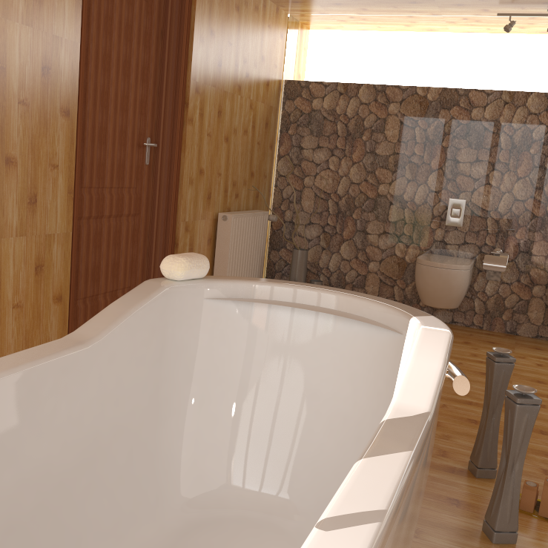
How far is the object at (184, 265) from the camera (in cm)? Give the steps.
Edges: (160, 268), (209, 263)
Actual size ≈ 14.7 cm
Apparent size = √((209 - 160)² + (268 - 263)²) = 49 px
Focal length ≈ 660 px
Depth = focal length × actual size / apparent size = 660 × 14.7 / 49 = 198.0 cm
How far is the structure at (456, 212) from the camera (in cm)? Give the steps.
Edges: (457, 199), (454, 226)
Actual size ≈ 20.2 cm
Apparent size = √((457 - 454)² + (226 - 199)²) = 27 px
Depth = focal length × actual size / apparent size = 660 × 20.2 / 27 = 493.8 cm
